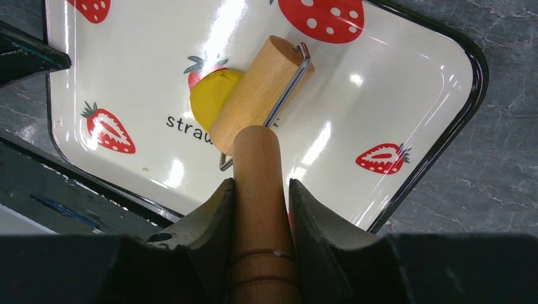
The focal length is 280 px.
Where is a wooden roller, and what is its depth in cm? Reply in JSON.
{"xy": [268, 76], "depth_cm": 18.2}
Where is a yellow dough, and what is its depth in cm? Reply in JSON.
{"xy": [214, 88], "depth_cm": 23.9}
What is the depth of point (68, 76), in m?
0.271
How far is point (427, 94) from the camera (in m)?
0.210
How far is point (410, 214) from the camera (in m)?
0.265
